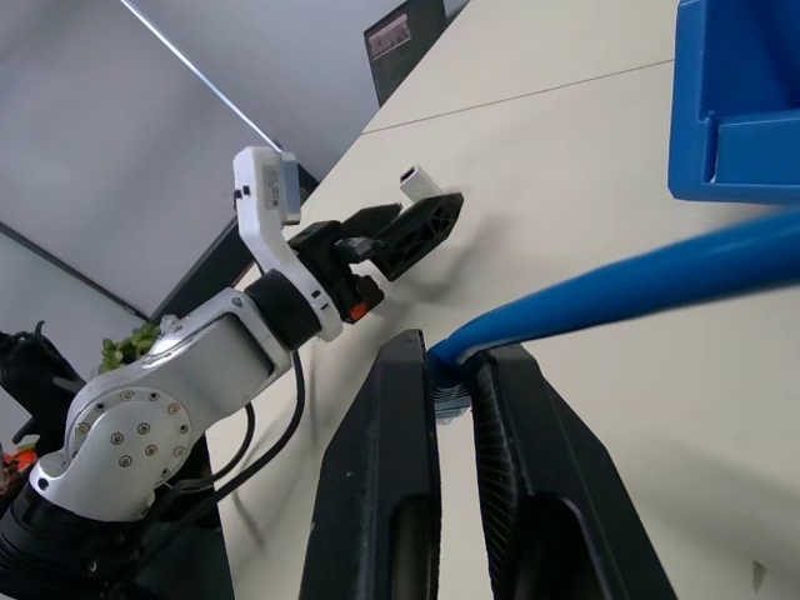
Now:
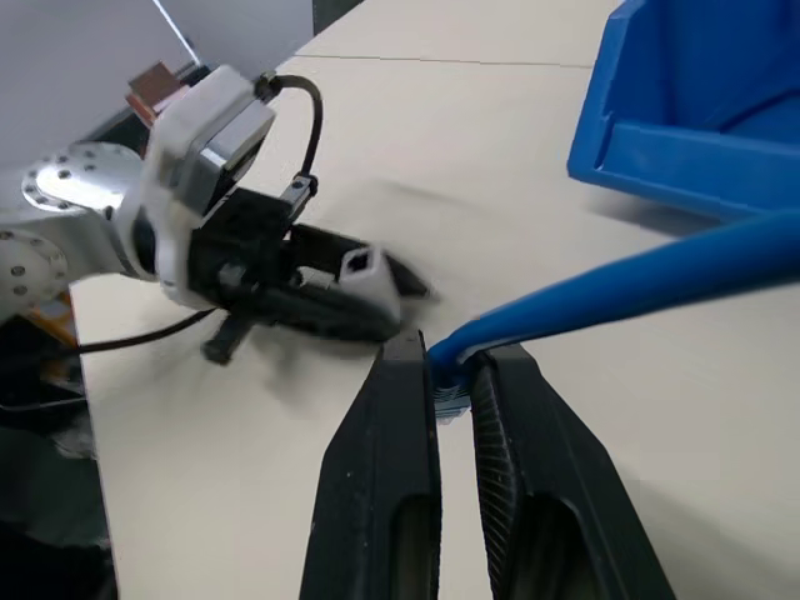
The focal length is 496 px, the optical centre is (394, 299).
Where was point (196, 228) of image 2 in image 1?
moved
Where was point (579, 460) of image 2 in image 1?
on the gripper
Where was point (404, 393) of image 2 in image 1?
on the gripper
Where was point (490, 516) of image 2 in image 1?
on the gripper
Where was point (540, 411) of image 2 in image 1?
on the gripper
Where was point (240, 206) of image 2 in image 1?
moved
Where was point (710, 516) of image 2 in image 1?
out of view
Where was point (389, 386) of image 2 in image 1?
on the gripper
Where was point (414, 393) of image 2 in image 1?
on the gripper
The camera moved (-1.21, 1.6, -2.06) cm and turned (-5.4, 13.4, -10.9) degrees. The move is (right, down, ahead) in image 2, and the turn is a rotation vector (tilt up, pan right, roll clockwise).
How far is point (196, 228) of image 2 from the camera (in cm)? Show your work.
In image 1: it moved, so can't triangulate
Depth ≈ 21.3 cm
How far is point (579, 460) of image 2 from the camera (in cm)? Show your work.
In image 1: it moves with the camera, so can't triangulate
Depth ≈ 6.3 cm
